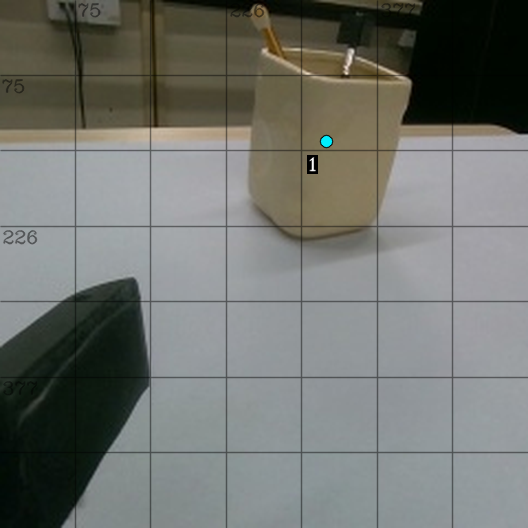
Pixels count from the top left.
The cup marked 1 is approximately 10.0 centimeters in width.
